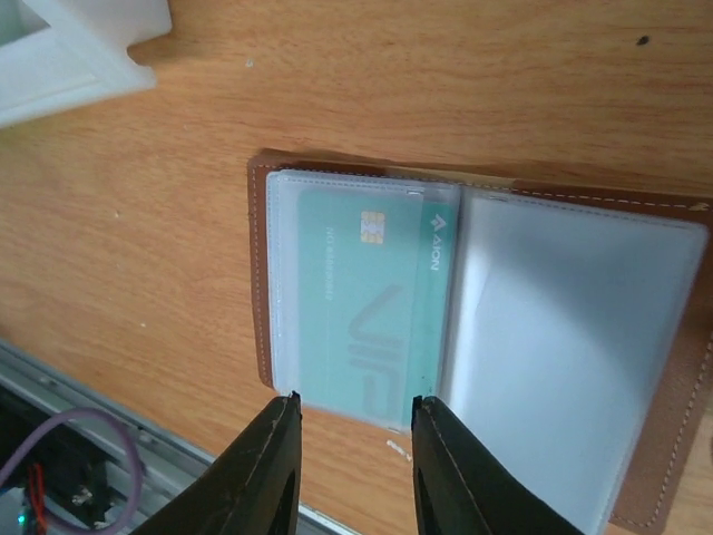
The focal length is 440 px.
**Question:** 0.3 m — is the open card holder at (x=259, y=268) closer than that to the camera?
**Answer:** Yep

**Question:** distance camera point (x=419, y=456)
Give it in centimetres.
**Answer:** 9.0 cm

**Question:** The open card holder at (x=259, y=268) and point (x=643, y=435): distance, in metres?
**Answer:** 0.147 m

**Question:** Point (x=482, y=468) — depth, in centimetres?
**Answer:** 6.1 cm

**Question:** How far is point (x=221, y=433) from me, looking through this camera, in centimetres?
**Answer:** 23.4 cm

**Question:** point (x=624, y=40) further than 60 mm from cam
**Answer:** Yep

